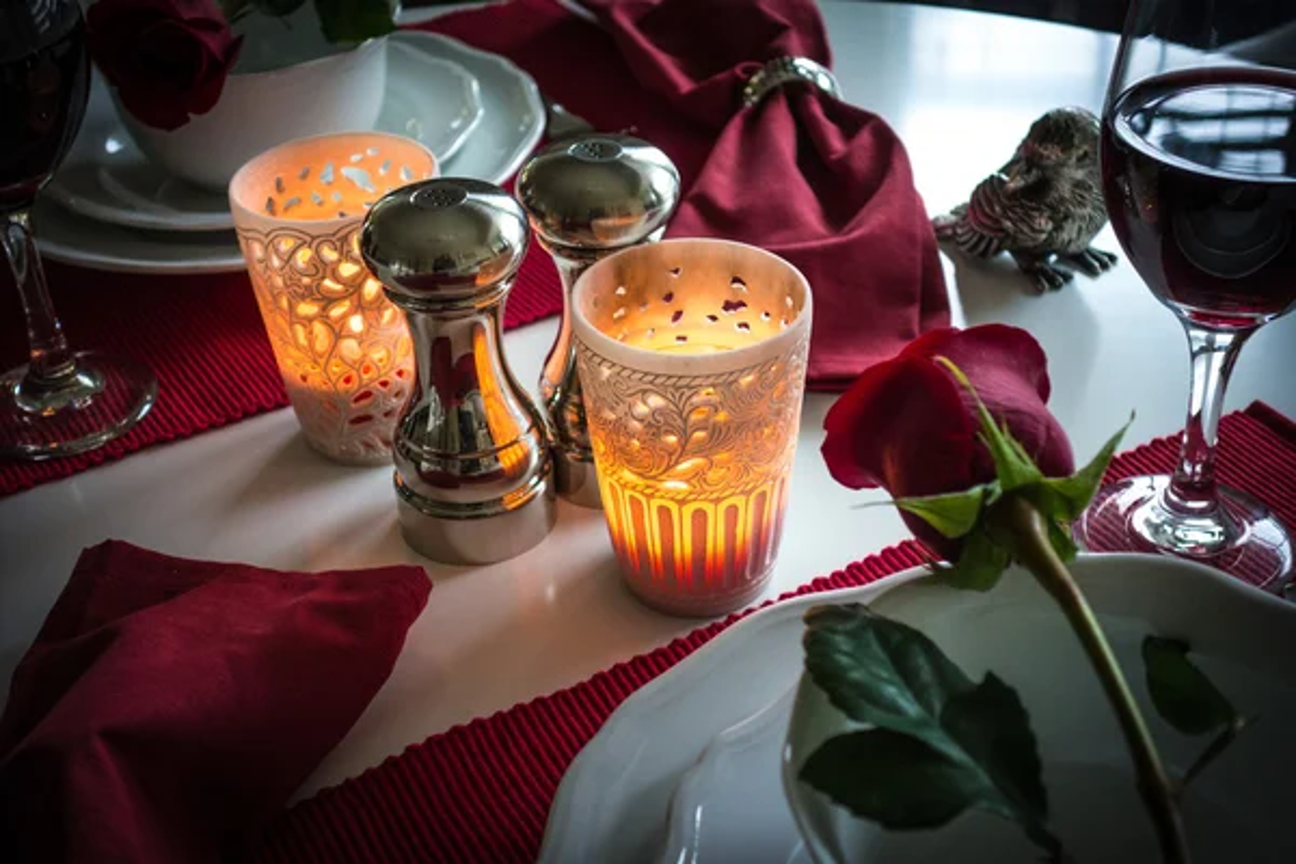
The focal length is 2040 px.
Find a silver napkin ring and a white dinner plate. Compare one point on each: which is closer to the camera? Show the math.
Silver napkin ring: at (787, 76), depth ~ 92.2 cm
White dinner plate: at (223, 253), depth ~ 83.6 cm
Depths: 83.6 < 92.2
Closer to the camera: white dinner plate
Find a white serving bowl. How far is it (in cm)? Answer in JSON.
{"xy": [268, 113], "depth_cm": 84.8}
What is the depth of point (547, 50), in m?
1.02
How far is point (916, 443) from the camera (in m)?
0.55
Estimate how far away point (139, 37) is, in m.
0.78
